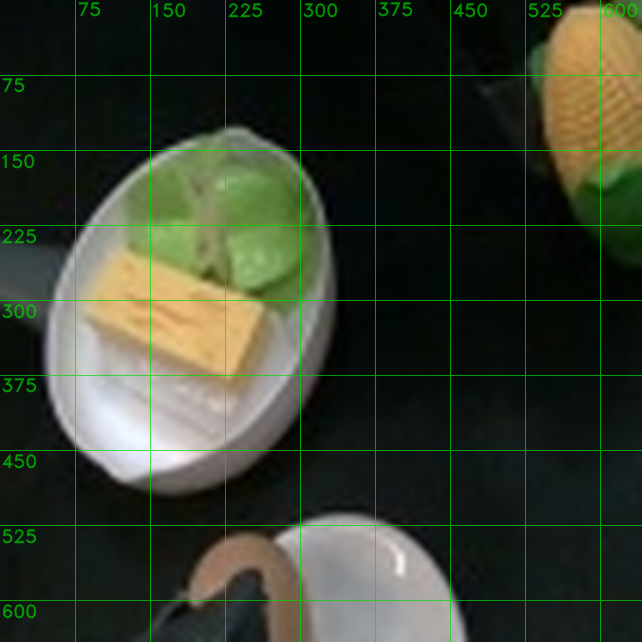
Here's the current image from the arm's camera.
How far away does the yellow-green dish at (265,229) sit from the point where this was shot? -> 0.374 m or so.
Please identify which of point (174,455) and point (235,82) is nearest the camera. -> It's point (174,455).
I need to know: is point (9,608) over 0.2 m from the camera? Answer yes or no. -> yes
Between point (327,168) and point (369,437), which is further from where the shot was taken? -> point (327,168)
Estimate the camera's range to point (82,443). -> That's 0.370 m.
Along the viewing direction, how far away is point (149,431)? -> That's 0.378 m.
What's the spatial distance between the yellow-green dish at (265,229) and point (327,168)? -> Approximately 0.058 m.
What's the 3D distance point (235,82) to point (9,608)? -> ~0.205 m
